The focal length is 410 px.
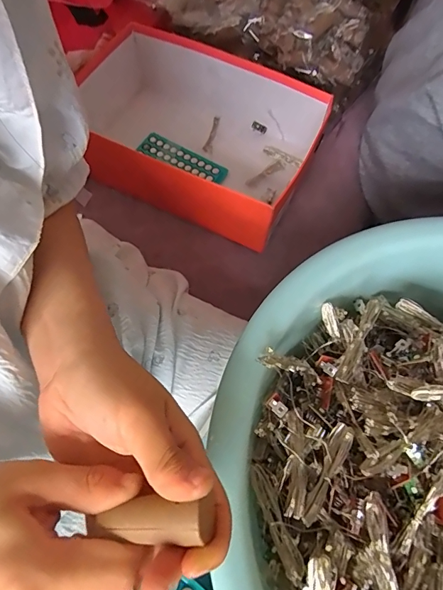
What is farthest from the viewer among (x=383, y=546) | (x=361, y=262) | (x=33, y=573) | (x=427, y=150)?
(x=427, y=150)

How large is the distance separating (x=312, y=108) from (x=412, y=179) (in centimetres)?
15.6

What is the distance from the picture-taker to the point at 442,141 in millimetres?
424

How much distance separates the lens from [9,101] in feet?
0.669

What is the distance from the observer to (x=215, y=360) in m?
0.392

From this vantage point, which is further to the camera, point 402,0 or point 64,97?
point 402,0

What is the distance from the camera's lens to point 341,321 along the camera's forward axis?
0.301 meters

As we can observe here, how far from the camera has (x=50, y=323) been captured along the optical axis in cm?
23.9

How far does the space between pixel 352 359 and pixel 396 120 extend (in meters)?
0.319

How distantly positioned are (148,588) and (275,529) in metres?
0.099

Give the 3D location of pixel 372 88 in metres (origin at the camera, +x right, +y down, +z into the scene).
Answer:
(0.222, -0.305, 0.608)

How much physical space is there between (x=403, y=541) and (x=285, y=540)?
0.074m

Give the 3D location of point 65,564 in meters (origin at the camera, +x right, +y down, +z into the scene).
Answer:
(-0.062, 0.107, 0.164)

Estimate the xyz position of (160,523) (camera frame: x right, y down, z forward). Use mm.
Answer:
(-25, 94, 170)

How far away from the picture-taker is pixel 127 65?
59.4cm

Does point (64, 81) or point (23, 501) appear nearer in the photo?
point (23, 501)

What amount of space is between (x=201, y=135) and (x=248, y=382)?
489 mm

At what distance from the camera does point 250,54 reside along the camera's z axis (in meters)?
0.568

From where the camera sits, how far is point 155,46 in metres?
0.566

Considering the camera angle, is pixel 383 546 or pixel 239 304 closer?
pixel 383 546

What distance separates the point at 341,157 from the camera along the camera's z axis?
602 millimetres

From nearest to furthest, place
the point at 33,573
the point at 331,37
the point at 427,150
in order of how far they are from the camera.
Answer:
1. the point at 33,573
2. the point at 427,150
3. the point at 331,37

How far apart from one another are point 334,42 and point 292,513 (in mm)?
582
